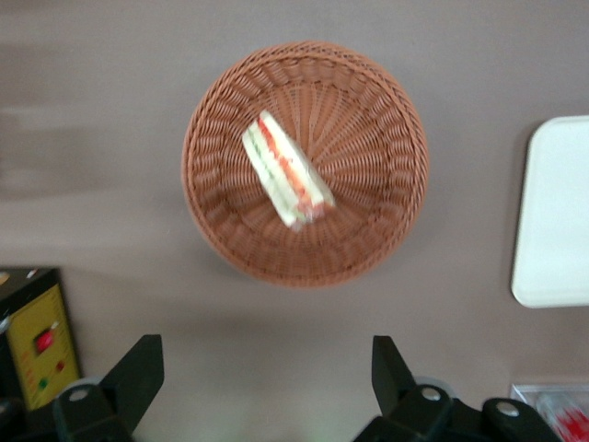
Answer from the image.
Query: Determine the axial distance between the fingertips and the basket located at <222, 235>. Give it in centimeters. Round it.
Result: 30
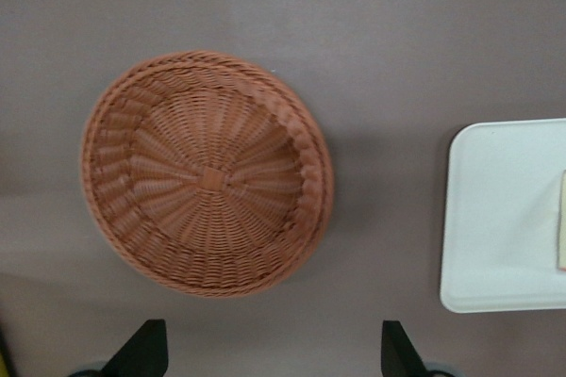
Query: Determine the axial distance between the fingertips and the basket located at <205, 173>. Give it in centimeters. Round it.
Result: 31
